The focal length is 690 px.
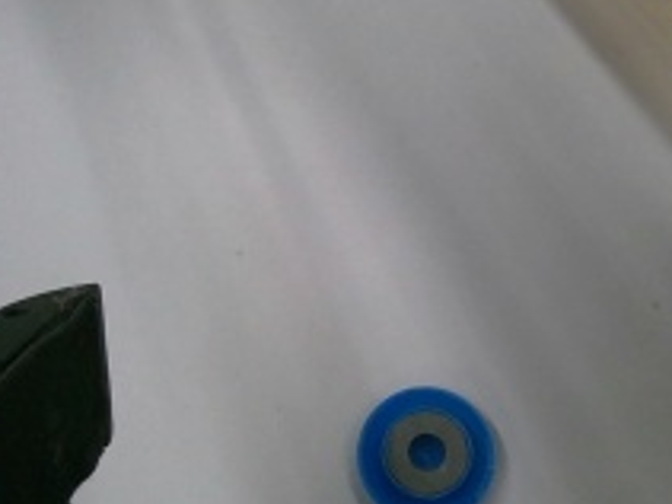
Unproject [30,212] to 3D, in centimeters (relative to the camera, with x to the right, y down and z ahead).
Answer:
(-8.3, -1.1, 19.3)

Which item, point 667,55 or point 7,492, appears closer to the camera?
point 7,492

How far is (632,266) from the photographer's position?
0.169 m

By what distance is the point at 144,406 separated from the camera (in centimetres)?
16.4

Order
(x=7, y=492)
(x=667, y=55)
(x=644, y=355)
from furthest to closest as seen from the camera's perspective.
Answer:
(x=667, y=55)
(x=644, y=355)
(x=7, y=492)

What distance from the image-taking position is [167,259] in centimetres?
18.2

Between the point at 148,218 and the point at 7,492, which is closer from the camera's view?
the point at 7,492

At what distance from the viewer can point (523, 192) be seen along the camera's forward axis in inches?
7.15

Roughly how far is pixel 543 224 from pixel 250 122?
87 mm

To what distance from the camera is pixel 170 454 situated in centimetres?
15.8

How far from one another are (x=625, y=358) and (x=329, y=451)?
72 millimetres

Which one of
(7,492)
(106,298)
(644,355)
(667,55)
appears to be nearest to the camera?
(7,492)

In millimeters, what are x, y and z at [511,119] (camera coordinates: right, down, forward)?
(50, -37, 193)

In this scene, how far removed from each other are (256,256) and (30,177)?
71 millimetres

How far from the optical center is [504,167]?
0.186 meters

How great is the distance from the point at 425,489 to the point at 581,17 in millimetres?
150

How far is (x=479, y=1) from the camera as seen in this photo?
0.216m

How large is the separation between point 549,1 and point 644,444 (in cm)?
13.7

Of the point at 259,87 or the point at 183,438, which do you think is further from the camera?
the point at 259,87

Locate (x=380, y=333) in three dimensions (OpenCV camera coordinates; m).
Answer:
(0.011, 0.020, 0.167)

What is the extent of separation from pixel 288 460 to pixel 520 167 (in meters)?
0.097

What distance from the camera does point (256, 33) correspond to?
217 mm

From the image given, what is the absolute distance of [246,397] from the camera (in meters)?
0.163
